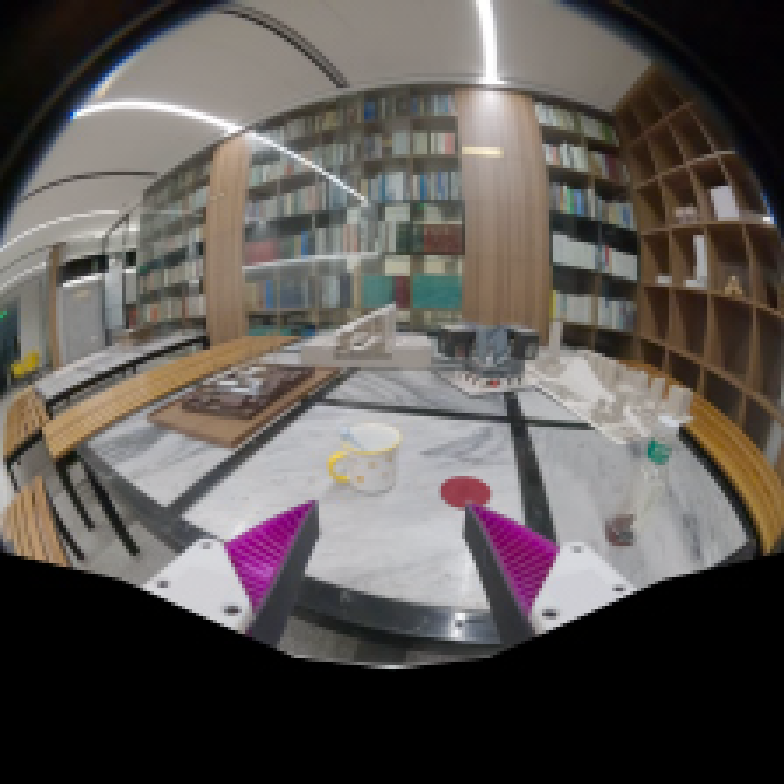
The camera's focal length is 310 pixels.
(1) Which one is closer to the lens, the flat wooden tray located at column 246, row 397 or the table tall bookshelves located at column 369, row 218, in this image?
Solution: the flat wooden tray
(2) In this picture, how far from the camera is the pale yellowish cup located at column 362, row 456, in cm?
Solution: 47.3 cm
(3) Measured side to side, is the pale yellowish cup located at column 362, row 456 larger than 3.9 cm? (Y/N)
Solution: Y
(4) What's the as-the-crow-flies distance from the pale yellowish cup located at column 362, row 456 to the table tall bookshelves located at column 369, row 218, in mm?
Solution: 2511 mm
